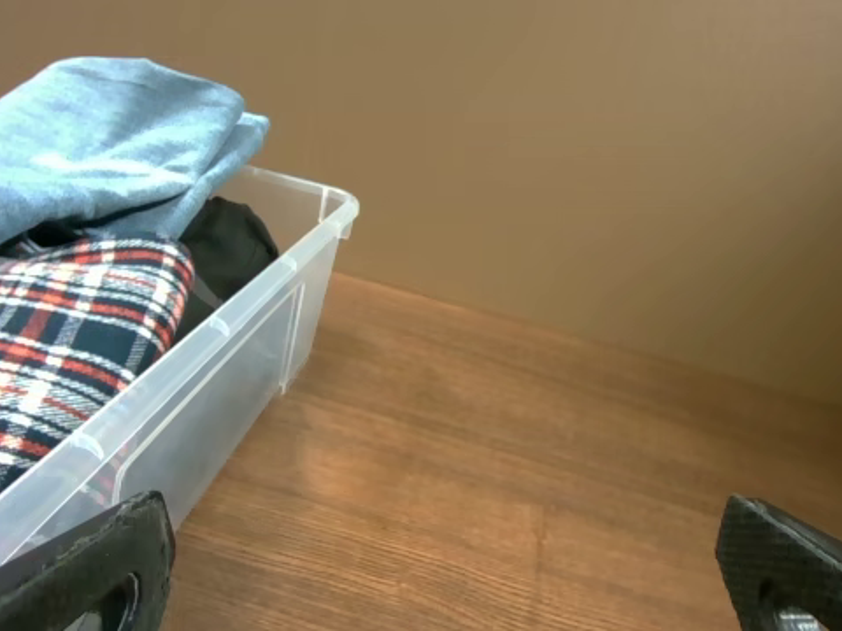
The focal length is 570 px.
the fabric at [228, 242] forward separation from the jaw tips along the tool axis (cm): 30.5
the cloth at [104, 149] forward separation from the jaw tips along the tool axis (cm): 31.5
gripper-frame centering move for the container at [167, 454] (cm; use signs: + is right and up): -12.3, -8.1
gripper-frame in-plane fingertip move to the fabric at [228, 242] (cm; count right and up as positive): -16.2, -4.8
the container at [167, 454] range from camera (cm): 23.6
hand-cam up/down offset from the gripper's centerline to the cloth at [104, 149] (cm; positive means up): 1.4
